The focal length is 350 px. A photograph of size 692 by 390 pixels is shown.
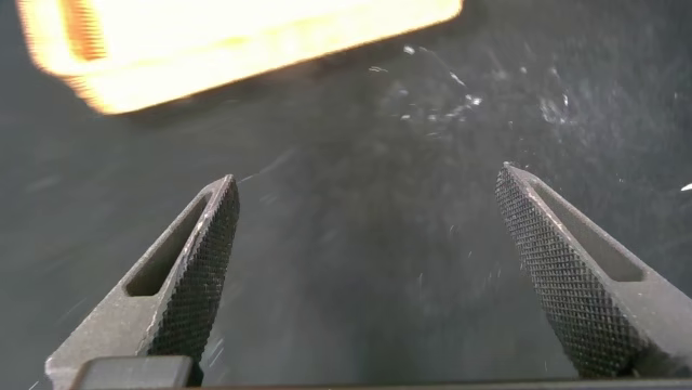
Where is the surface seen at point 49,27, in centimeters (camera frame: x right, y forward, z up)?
(-24.2, 28.8, 13.8)

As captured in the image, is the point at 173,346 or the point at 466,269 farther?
the point at 466,269

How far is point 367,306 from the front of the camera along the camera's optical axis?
0.304 m

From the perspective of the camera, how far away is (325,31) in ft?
1.105

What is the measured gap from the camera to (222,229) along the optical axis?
0.112 m

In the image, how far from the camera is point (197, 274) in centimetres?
9.3

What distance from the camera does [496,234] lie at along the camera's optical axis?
32.8cm

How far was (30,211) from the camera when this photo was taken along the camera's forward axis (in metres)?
0.310

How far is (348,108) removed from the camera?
35.3 cm

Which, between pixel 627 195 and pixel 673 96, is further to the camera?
pixel 673 96

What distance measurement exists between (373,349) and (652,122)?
14.91 inches

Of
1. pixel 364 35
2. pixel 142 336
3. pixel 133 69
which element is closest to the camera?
pixel 142 336

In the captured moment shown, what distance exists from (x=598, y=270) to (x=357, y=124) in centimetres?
28.6

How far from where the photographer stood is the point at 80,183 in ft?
1.045

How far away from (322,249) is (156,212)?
0.508 feet

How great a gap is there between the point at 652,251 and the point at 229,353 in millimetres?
402

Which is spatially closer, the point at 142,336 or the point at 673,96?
the point at 142,336

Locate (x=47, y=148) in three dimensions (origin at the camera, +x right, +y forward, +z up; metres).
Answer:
(-0.276, 0.327, 0.042)

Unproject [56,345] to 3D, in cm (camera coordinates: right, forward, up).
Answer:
(-22.9, 28.1, -12.3)

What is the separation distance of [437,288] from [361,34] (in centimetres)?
26.1

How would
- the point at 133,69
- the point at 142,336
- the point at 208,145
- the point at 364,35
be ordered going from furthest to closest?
the point at 364,35 > the point at 208,145 > the point at 133,69 > the point at 142,336

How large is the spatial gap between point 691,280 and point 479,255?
0.674 ft

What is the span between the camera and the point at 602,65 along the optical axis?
386mm
